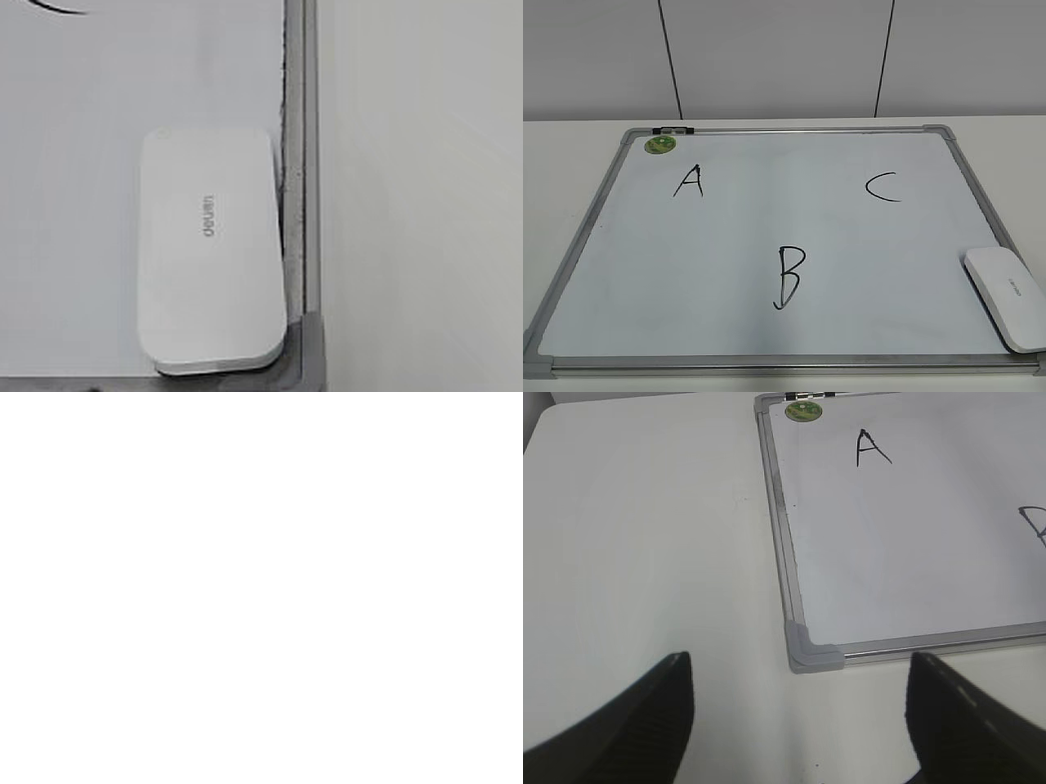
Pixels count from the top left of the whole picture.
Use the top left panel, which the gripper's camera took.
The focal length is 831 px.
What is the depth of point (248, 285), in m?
0.367
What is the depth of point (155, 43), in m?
0.469
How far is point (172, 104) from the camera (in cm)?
44.3
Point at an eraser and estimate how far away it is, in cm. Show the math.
Location: (209, 248)
Edges: (138, 253), (280, 248)
Size in the image = √((280 − 138)² + (253 − 248)²) = 142 px
Actual size ≈ 6.3 cm
Depth = focal length × actual size / size in the image = 831 × 6.3 / 142 = 36.9 cm
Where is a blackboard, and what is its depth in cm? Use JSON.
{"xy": [301, 63], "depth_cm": 46.1}
